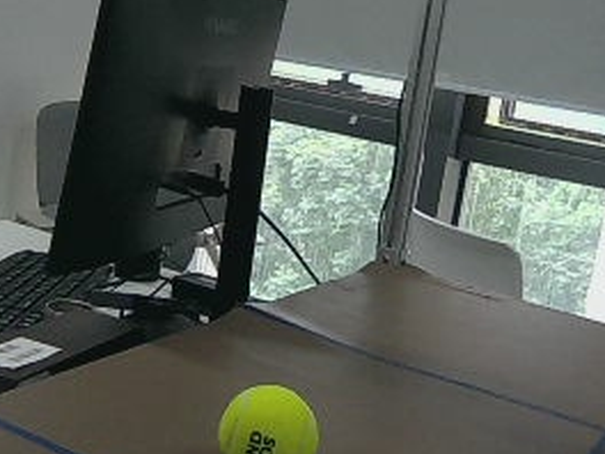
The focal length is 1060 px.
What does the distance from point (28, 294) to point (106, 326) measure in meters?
0.257

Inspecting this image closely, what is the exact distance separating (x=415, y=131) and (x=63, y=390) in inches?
28.85

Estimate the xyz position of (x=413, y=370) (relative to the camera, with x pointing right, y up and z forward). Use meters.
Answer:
(0.108, -0.139, 1.049)

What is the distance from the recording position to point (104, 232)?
3.673ft

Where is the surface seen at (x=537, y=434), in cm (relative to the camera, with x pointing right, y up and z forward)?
(20.4, -17.9, 94.0)

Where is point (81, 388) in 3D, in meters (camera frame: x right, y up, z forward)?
(-0.178, -0.129, 0.865)

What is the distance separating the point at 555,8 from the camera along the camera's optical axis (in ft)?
8.452

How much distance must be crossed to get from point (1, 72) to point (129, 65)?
5.104 feet

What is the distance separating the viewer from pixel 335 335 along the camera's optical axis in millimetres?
1115

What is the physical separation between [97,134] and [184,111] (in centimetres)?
19.3

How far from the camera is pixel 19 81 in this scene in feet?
8.449

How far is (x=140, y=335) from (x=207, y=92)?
1.010ft

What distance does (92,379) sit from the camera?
2.923ft

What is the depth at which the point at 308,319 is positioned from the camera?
1152 millimetres

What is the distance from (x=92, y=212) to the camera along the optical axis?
108.6 centimetres

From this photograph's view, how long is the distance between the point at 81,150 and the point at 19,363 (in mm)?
209

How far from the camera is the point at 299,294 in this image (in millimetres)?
1248

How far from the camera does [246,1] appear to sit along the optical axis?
1.326 meters
